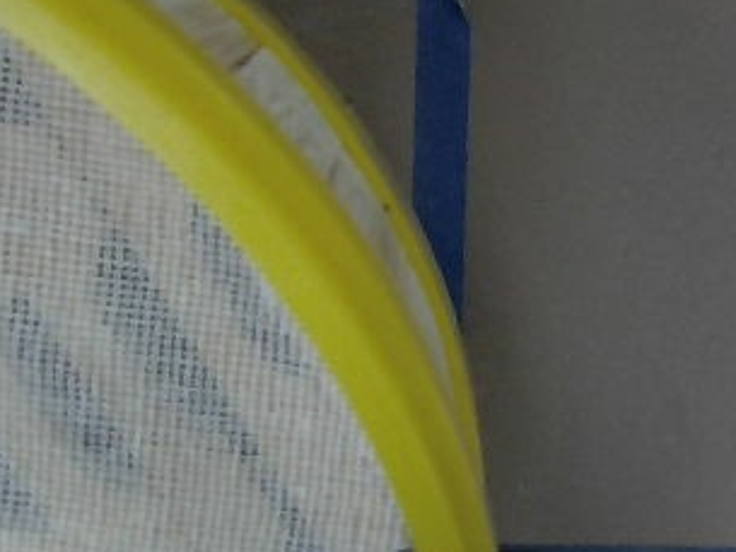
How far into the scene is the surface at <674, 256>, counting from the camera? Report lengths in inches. 8.3 in
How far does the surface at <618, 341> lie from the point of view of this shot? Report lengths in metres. 0.215 m
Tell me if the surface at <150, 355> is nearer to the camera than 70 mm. no
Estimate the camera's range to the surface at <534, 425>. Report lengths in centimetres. 21.9 cm
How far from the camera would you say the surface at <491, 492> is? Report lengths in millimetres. 222 mm
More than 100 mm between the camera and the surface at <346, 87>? yes
